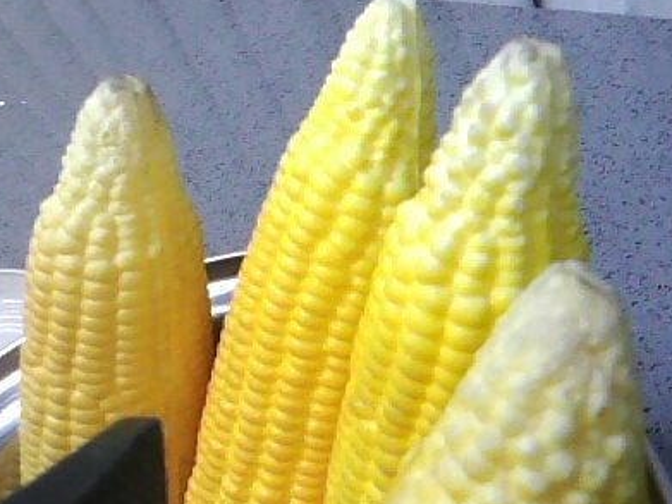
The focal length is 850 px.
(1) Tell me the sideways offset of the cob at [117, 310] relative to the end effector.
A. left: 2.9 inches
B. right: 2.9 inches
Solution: A
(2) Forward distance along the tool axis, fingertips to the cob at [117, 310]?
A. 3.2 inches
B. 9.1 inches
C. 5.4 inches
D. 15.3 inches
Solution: A
